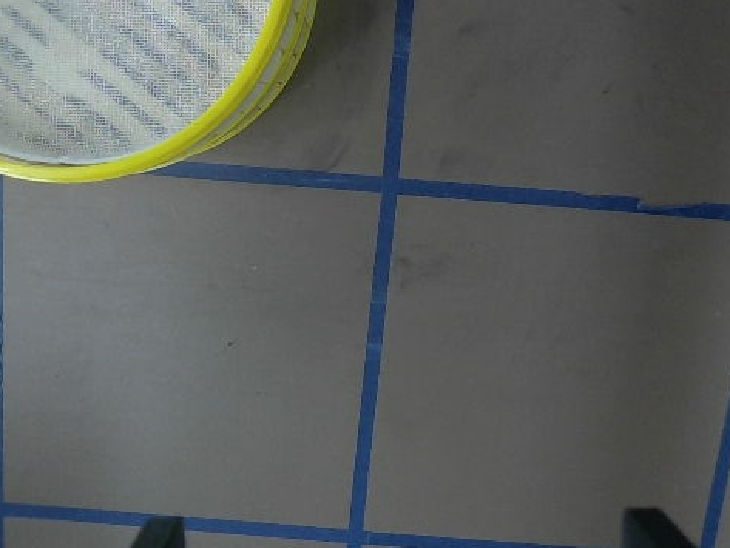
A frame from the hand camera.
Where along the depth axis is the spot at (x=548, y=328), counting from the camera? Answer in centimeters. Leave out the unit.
45.9
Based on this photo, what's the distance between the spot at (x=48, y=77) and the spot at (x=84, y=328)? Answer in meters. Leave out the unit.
0.177
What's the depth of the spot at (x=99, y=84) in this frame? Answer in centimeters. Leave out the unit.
34.2
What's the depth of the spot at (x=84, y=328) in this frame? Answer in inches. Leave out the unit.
18.0
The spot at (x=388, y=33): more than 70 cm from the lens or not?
no
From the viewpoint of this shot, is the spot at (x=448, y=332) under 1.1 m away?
yes
